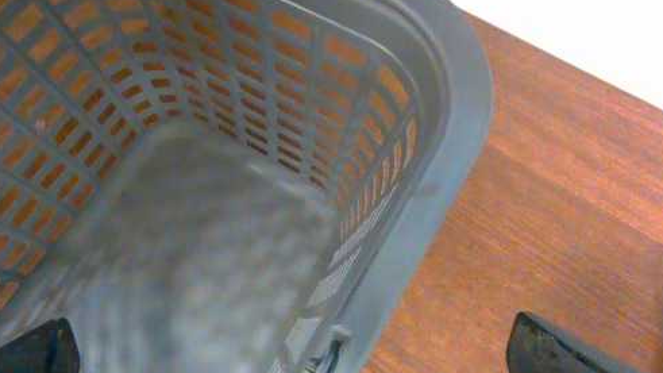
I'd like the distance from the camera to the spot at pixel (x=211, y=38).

It's about 11.8 inches away.

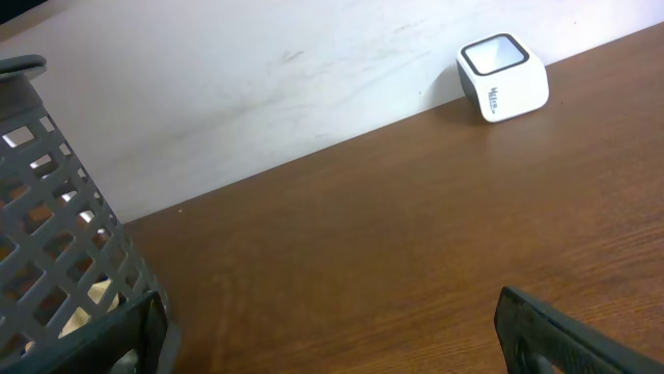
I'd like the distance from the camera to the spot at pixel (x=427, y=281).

It's about 11.9 inches away.

